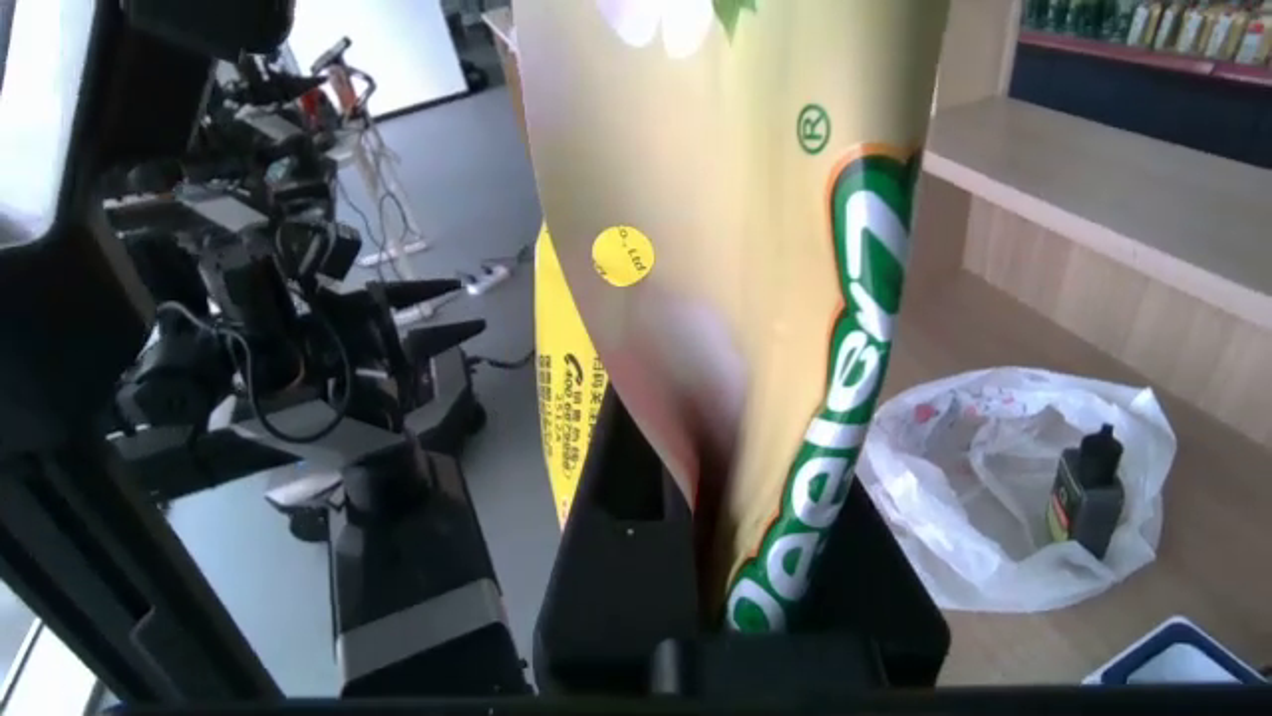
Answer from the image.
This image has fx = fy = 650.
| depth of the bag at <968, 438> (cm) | 71.2 |
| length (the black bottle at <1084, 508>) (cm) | 10.7 |
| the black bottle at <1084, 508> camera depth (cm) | 56.1 |
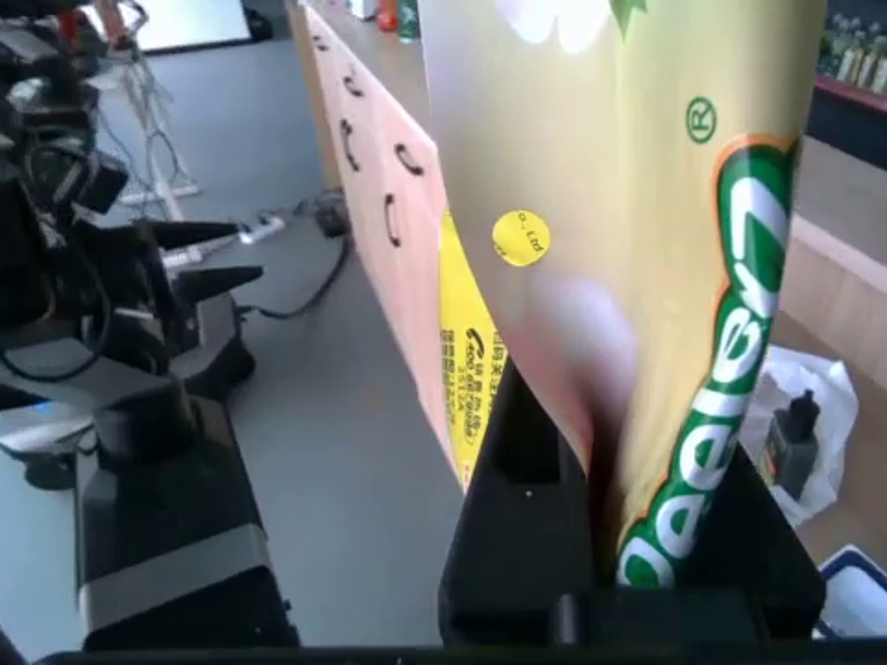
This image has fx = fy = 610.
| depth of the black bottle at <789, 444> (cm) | 62.7 |
